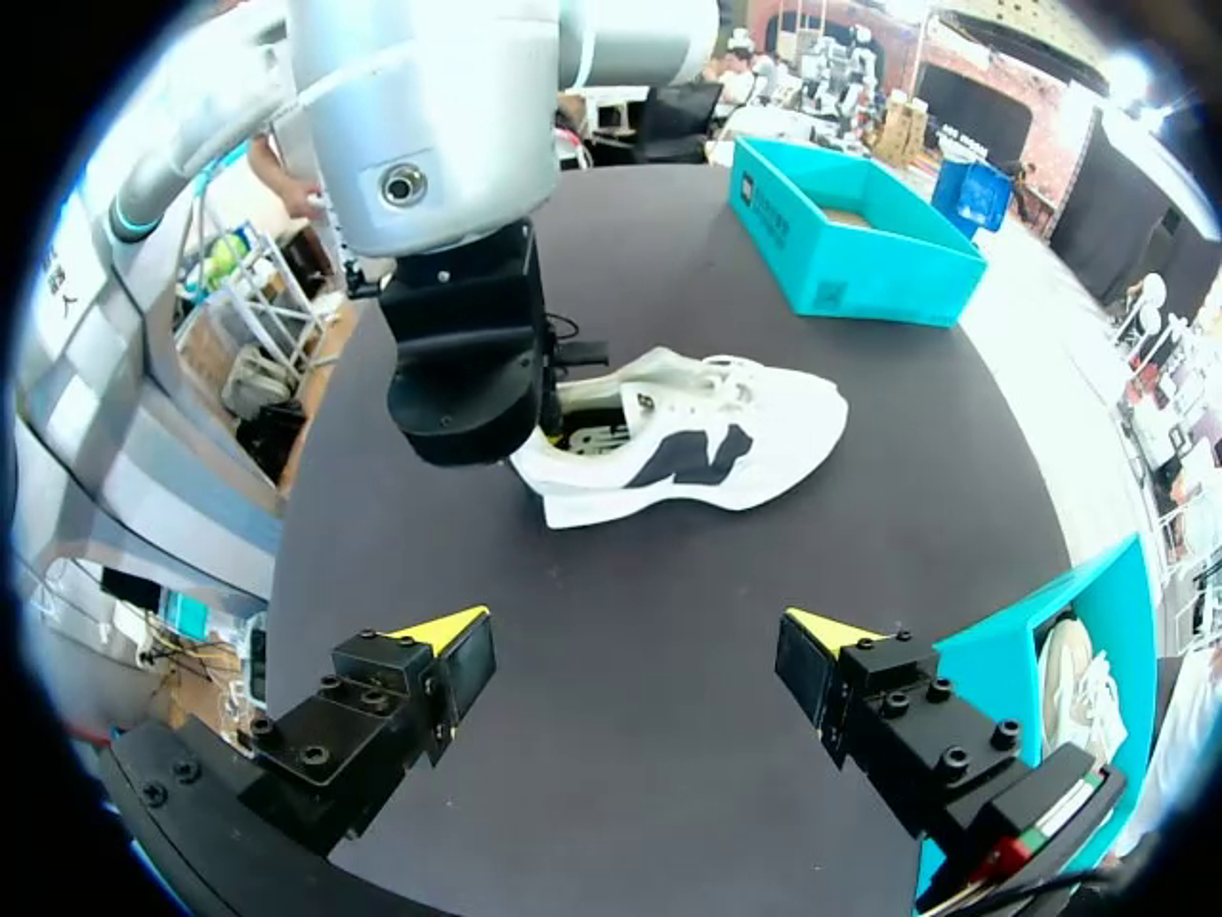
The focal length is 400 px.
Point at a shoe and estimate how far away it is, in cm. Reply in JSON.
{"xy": [722, 430], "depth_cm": 28.5}
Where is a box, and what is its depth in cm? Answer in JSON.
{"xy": [905, 266], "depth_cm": 37.3}
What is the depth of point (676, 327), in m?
0.45
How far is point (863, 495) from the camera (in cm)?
34.1
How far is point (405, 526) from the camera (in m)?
0.34
